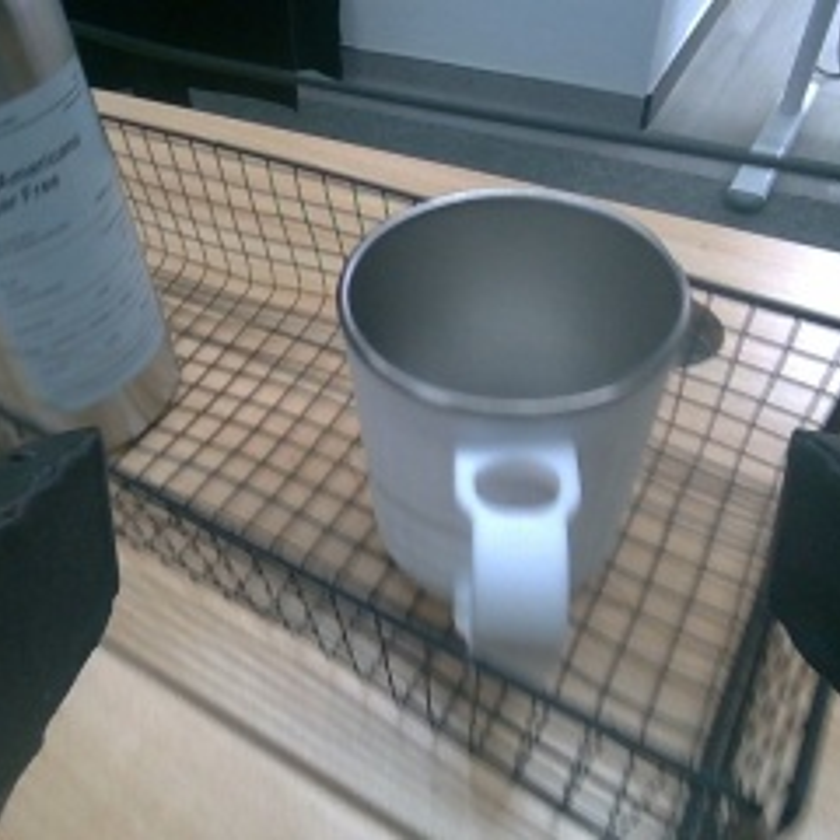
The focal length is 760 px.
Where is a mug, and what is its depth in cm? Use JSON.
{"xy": [509, 351], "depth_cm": 24.5}
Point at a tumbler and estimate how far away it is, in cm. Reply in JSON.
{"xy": [19, 229], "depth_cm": 22.5}
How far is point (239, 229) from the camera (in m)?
0.40
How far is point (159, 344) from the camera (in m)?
0.29
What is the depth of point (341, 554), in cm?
26.0
